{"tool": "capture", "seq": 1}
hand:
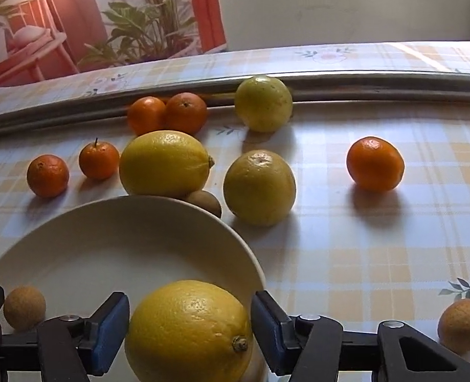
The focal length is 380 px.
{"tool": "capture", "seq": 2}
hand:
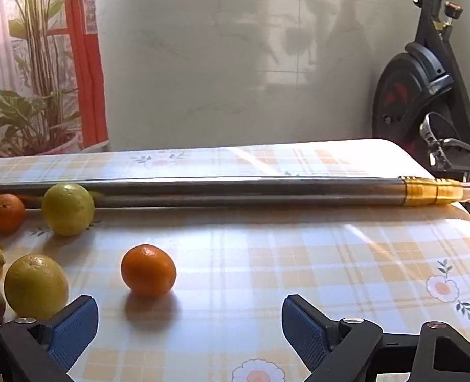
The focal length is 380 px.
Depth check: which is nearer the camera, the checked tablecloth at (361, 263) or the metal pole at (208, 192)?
the checked tablecloth
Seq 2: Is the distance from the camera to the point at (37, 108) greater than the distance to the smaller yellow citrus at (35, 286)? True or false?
true
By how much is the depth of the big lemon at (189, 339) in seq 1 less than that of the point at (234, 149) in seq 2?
38.2 centimeters
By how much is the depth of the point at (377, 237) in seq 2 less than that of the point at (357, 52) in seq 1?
9.6 centimeters
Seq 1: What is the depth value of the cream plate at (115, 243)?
24.9 centimeters
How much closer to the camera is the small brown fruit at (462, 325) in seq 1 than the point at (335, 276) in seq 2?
13.0 centimeters
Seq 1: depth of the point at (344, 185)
26.5 centimeters
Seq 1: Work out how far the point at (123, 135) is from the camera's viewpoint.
36.3 centimeters
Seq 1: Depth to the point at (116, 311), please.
11.1 centimeters
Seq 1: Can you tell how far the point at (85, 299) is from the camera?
22.3 centimeters
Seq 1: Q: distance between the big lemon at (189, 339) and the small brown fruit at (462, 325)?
13.3 centimeters
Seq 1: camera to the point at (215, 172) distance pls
29.9 centimeters
